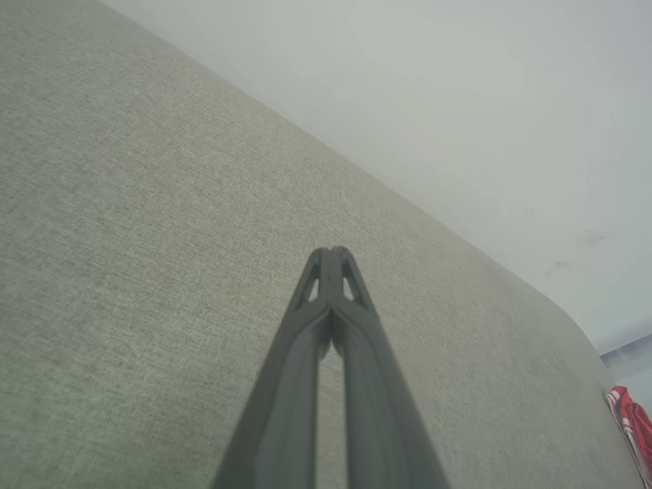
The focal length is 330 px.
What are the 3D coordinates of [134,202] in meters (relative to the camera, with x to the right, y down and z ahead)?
(-0.121, -0.027, 0.214)

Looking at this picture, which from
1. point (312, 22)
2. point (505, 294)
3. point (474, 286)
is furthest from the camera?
point (312, 22)

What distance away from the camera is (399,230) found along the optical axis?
0.39 m

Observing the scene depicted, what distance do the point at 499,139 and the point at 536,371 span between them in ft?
1.45

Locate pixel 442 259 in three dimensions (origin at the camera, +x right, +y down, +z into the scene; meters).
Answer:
(0.146, 0.019, 0.412)

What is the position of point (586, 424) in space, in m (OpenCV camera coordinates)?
(0.311, 0.216, 0.375)

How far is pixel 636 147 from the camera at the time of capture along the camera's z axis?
0.60 m

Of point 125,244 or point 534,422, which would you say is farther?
point 534,422

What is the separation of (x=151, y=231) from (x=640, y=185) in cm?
90.2

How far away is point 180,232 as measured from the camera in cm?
22.0

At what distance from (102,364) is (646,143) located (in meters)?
0.89

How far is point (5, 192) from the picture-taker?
0.17 metres

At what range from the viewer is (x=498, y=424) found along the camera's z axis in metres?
0.28

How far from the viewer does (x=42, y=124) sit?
212 mm

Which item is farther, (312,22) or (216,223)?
(312,22)

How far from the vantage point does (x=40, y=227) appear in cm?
17.5

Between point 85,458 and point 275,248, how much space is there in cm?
15.8

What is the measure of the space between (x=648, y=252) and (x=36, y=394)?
1.12 metres

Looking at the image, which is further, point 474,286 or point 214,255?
point 474,286

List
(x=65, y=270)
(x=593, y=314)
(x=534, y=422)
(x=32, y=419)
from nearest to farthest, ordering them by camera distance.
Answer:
(x=32, y=419) < (x=65, y=270) < (x=534, y=422) < (x=593, y=314)

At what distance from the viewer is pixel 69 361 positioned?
0.490 ft

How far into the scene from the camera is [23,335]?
145 mm

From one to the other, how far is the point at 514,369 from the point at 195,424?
325 mm
